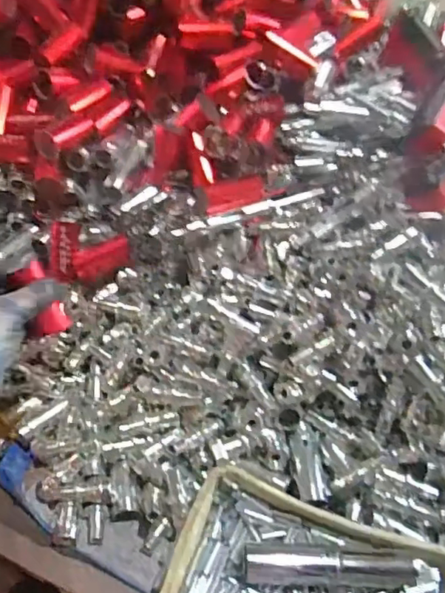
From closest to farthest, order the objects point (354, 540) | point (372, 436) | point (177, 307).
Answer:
point (354, 540)
point (372, 436)
point (177, 307)

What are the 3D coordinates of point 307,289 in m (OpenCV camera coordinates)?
(0.072, -0.003, 0.511)

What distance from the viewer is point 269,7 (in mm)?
716

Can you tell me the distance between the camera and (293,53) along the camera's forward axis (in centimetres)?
66.5

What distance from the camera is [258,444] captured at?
0.466 m

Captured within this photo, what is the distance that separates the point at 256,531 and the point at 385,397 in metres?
0.155

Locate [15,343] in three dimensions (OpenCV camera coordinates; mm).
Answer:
(-157, 37, 406)

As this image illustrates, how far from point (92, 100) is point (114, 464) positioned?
407 mm

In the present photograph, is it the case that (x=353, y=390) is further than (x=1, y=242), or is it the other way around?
(x=1, y=242)

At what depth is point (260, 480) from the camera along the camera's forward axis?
0.452m

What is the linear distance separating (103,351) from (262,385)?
148 mm

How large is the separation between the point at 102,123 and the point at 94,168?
56 mm

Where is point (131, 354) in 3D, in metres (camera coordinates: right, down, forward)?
(-0.084, 0.056, 0.502)

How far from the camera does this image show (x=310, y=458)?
0.468 m

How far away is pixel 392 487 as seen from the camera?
18.35 inches

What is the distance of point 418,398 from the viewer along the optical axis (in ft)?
1.560

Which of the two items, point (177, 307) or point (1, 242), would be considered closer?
point (177, 307)

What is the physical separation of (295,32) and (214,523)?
1.829ft

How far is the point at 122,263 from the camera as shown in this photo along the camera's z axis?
56.9cm

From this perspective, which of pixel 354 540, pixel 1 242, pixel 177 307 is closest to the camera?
pixel 354 540

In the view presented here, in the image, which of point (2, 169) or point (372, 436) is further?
point (2, 169)

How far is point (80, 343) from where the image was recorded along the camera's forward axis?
20.40 inches

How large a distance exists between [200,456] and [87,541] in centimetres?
11.6
